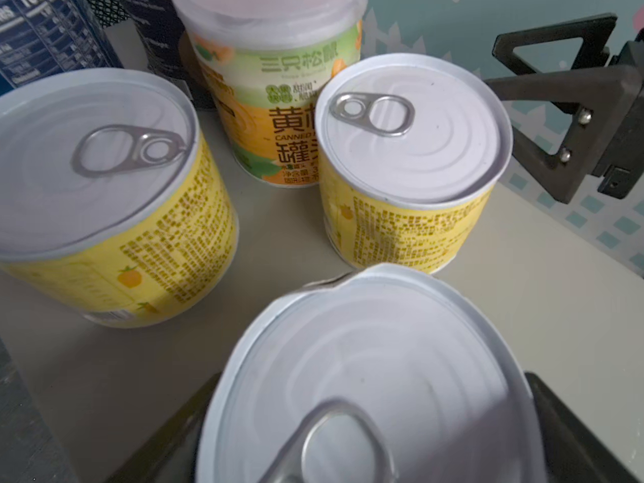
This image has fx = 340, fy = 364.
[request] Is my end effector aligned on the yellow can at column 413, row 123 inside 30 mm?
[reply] no
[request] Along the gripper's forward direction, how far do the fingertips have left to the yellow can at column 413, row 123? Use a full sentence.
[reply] Moving straight along its axis, the tool tip reaches the level of the yellow can at column 413, row 123 after 0.068 m.
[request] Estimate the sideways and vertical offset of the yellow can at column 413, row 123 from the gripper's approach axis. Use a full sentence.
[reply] In the gripper's frame, pointing the fingers straight at the yellow can at column 413, row 123 calls for a shift of 0.017 m right and 0.054 m up.
